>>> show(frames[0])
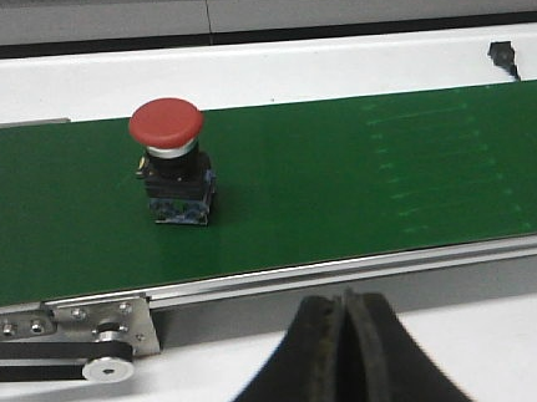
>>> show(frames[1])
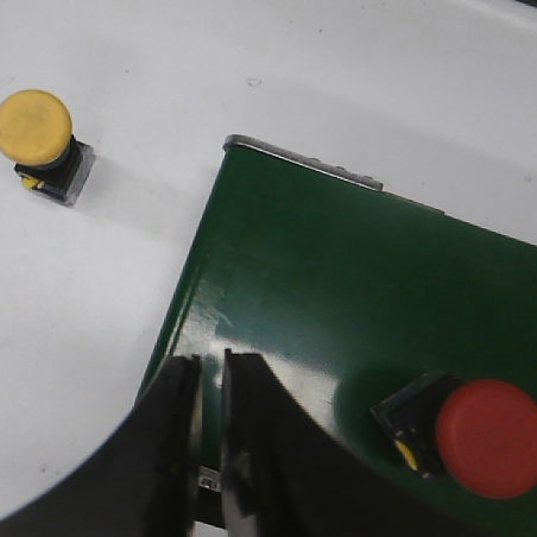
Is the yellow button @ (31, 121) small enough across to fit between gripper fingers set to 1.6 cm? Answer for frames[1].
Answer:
No
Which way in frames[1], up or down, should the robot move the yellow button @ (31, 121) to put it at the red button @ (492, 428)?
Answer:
Down
